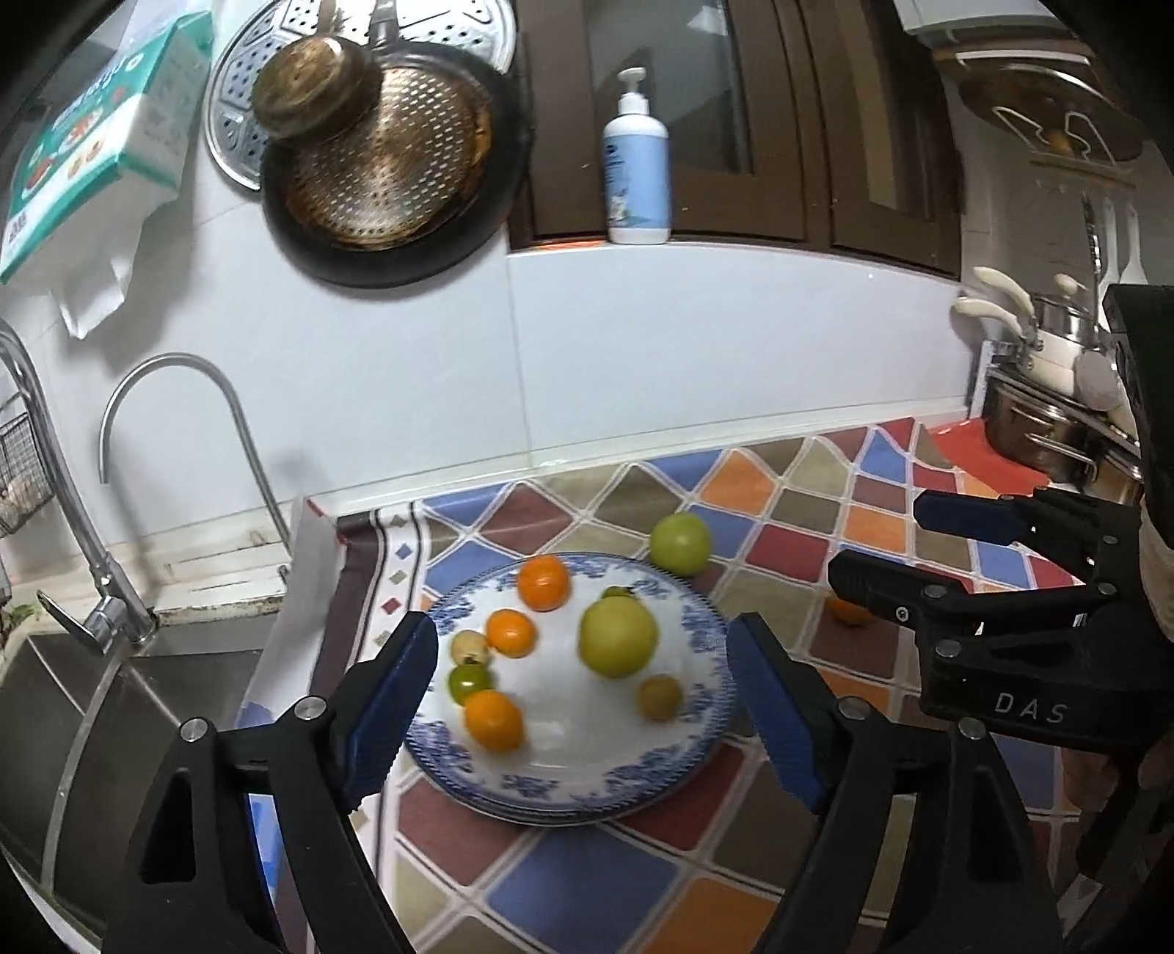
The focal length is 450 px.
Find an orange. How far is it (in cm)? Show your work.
Position in the image: (544, 581)
Edges: (543, 555), (543, 611)
Apparent size = 611 - 555 = 56 px
True size: about 4.0 cm
Distance = focal length * true size / apparent size = 450 * 4.0 / 56 = 32.1 cm
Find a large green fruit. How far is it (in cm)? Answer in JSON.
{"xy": [617, 627], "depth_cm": 24.8}
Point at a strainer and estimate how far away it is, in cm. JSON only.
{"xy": [393, 200], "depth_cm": 25.6}
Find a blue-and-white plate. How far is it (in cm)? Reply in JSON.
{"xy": [593, 759], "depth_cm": 21.3}
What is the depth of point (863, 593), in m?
0.117
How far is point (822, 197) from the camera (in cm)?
41.7
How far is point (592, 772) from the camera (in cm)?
20.5
